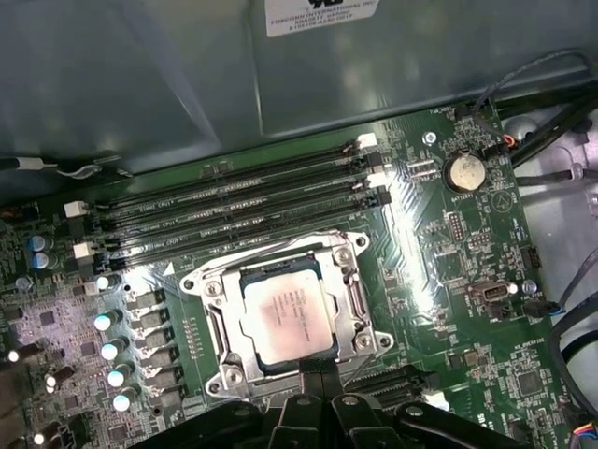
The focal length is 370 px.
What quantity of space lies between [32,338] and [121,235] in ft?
0.23

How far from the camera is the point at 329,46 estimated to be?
0.11m

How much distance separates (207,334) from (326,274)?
70 millimetres

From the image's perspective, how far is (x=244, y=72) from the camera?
11.8 centimetres

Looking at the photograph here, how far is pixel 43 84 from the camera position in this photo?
9.9 centimetres

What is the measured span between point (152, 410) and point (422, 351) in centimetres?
14.7

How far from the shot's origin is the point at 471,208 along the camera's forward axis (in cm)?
20.7

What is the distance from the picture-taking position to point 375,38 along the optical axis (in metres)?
0.12

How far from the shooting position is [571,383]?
199mm

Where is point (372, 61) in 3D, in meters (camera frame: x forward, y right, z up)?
(0.132, 0.027, 0.060)

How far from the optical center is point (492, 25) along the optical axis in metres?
0.13

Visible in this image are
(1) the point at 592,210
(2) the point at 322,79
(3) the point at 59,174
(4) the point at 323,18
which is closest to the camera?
(4) the point at 323,18

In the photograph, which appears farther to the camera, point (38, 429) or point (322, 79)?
point (38, 429)

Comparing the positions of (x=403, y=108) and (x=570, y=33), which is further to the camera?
(x=403, y=108)

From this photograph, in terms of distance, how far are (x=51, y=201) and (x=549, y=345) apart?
0.28 metres

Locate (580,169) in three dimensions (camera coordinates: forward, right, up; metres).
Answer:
(0.224, 0.173, 0.036)

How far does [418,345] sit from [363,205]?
0.272 feet

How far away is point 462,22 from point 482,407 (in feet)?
0.63

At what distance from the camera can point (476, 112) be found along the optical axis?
19.2 centimetres

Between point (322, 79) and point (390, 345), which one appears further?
point (390, 345)

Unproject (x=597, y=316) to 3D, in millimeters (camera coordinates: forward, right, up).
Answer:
(222, 182, -54)

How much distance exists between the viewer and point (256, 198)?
198mm

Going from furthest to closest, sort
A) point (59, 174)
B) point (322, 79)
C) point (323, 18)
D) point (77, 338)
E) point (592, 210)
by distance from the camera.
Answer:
1. point (592, 210)
2. point (77, 338)
3. point (59, 174)
4. point (322, 79)
5. point (323, 18)
